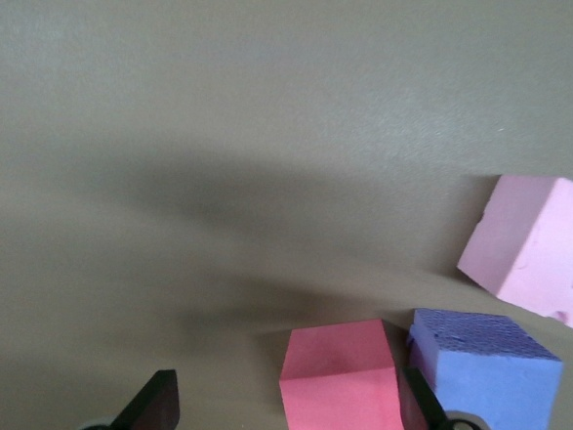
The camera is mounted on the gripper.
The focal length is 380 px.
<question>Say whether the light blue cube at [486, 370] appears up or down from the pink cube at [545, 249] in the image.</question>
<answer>down</answer>
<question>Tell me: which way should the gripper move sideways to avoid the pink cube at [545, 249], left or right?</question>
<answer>left</answer>
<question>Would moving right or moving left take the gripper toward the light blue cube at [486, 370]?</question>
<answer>right</answer>
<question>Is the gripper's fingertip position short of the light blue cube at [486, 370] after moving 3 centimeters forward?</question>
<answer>no</answer>
